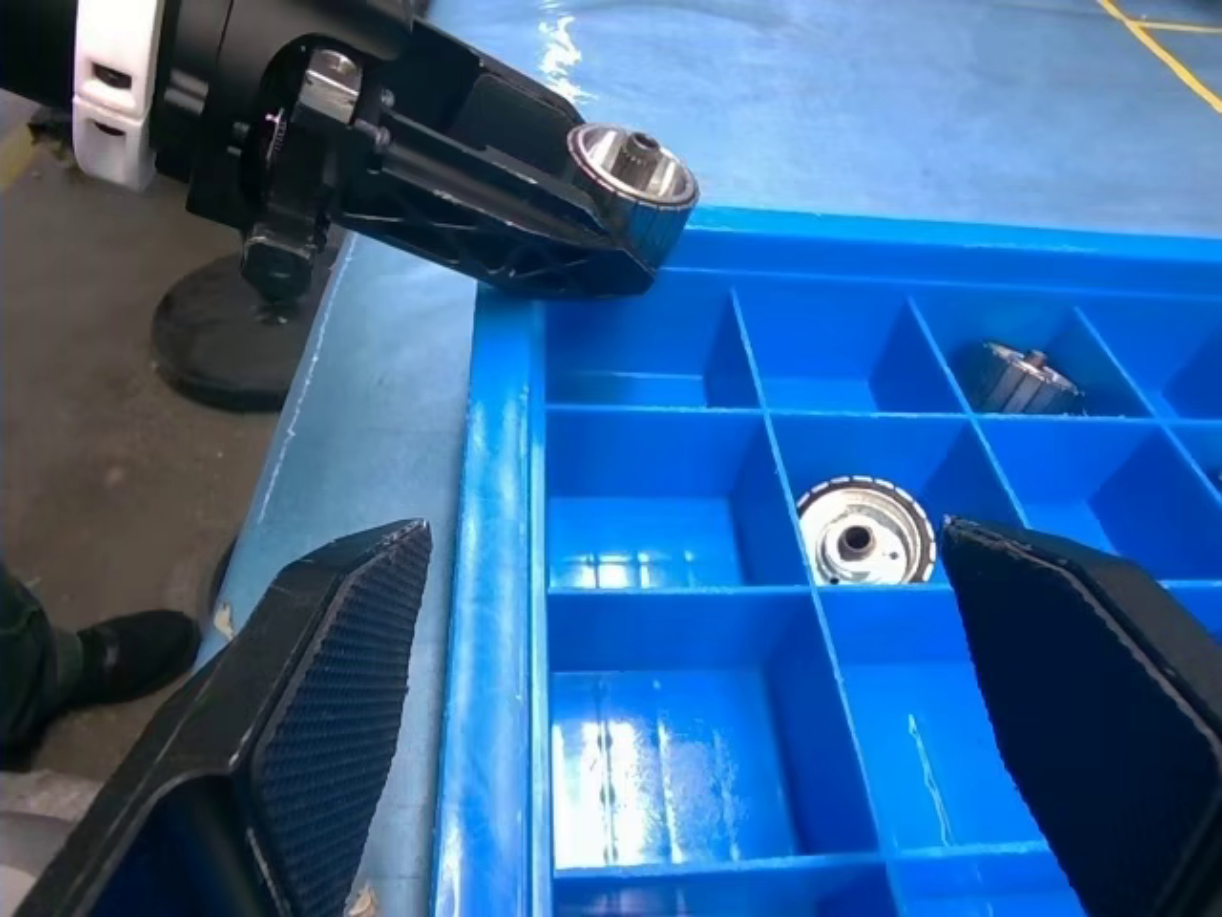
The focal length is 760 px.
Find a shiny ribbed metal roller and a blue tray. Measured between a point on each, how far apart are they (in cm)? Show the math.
Shiny ribbed metal roller: pixel (638, 182), depth ≈ 17.2 cm
Blue tray: pixel (690, 730), depth ≈ 18.7 cm
Offset in the image plane ≈ 13.1 cm
Depth offset = 18.7 - 17.2 = 1.5 cm
Total distance = √(offset in the image plane² + depth offset²) = √(13.1² + 1.5²) = 13.2 cm
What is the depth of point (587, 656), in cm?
18.7
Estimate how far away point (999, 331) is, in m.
0.235
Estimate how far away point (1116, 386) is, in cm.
22.2
